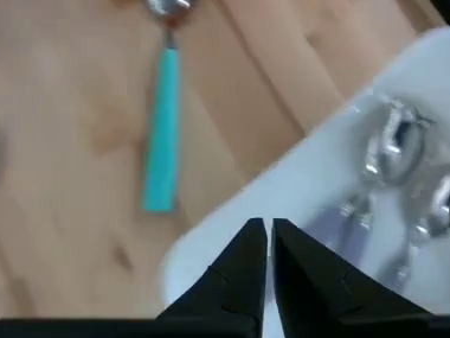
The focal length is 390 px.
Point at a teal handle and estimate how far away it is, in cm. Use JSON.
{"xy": [160, 186], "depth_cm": 24.2}
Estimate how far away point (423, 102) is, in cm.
22.7
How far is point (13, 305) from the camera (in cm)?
23.6
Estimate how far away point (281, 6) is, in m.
0.278
